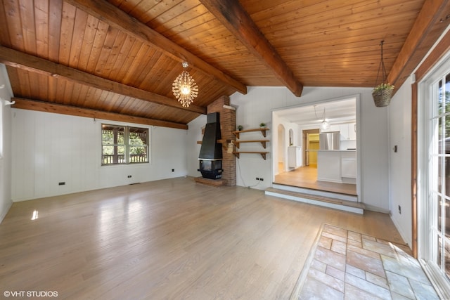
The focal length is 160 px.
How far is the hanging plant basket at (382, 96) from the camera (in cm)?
198.5
